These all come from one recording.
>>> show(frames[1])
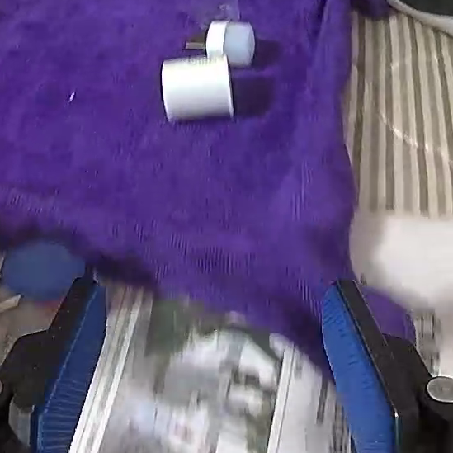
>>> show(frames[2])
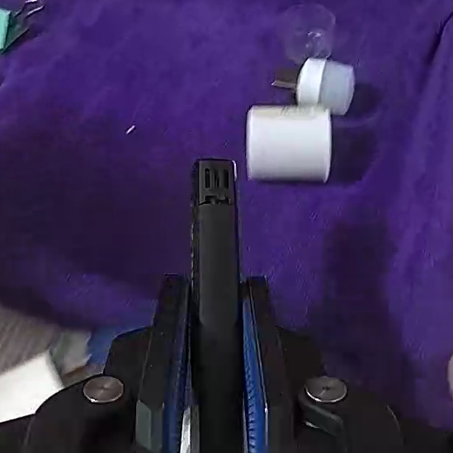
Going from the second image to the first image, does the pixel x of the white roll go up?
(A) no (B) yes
A
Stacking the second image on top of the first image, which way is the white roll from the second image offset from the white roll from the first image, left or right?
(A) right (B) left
A
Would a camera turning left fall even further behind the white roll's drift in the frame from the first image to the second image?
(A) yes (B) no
A
